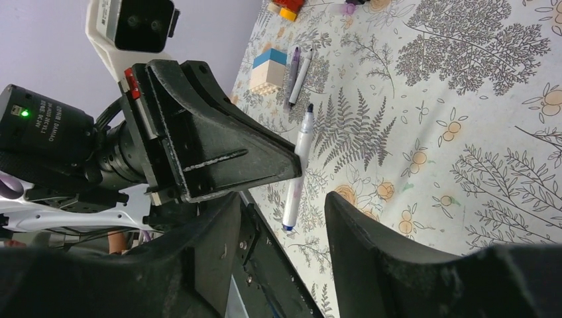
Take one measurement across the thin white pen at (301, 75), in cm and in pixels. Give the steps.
True size ~ 8.7 cm
Opposite edges: (291, 105), (311, 49)
Size in pixels = sqrt((311 - 291)**2 + (105 - 49)**2) = 59 px
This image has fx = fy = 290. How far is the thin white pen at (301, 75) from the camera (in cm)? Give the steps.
Distance from the camera = focal length * true size / size in pixels = 290 * 8.7 / 59 = 42.8 cm
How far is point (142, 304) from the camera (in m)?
0.05
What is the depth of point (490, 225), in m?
0.19
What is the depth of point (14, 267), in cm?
3.3
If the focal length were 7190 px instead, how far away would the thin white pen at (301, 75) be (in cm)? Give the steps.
Distance from the camera = focal length * true size / size in pixels = 7190 * 8.7 / 59 = 1060.2 cm
